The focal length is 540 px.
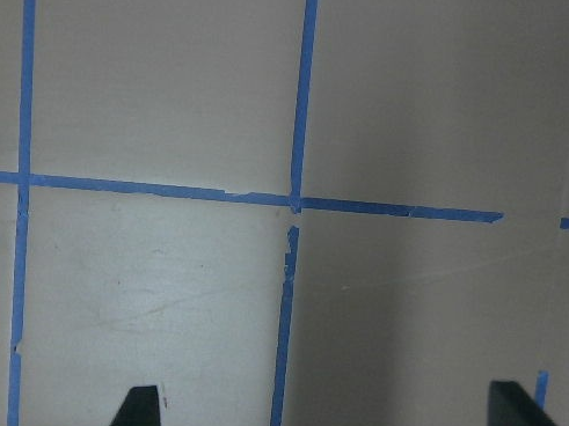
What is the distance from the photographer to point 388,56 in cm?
46.0

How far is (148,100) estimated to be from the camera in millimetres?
461

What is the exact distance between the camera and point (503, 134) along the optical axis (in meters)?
0.470

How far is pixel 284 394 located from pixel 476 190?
252mm

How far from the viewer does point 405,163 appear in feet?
1.547

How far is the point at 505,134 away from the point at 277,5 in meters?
0.227

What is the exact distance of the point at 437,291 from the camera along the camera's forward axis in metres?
0.485

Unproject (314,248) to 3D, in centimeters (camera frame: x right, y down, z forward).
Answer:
(2.7, 3.1, 47.9)

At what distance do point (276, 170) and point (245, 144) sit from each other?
0.036 meters

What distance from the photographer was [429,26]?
45.8 cm

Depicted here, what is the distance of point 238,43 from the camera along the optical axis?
17.99 inches

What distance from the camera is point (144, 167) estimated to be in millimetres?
468

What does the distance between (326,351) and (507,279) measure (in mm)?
175

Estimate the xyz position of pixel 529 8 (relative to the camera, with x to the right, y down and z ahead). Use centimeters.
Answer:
(20.9, -17.5, 45.7)

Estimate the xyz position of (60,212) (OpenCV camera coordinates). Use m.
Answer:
(-0.197, -0.001, 0.472)

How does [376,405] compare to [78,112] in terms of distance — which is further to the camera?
[376,405]

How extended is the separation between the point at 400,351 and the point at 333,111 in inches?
8.83

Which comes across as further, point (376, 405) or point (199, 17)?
point (376, 405)

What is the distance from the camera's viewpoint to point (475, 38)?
0.460 meters

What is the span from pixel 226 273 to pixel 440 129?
0.228 meters
